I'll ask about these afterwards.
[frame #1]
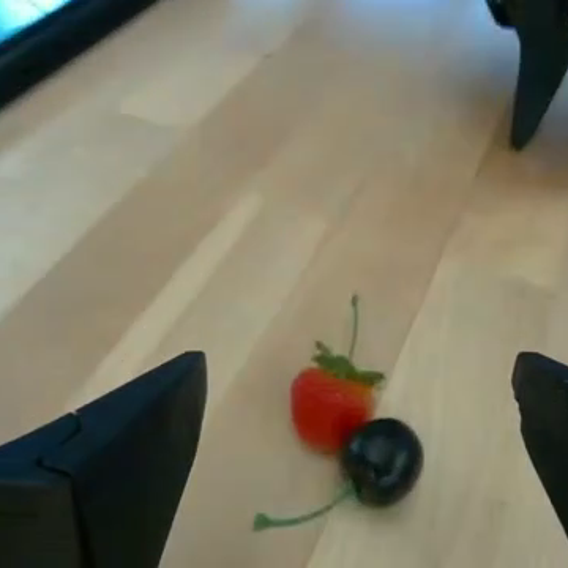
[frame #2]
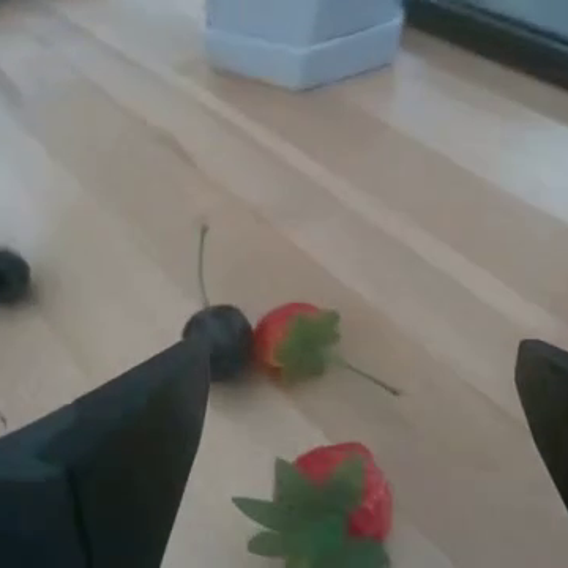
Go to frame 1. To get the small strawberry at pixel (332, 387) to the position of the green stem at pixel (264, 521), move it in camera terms 21 mm to the left, 38 mm down and 13 mm back.
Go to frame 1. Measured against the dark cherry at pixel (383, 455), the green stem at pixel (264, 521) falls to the left in the image.
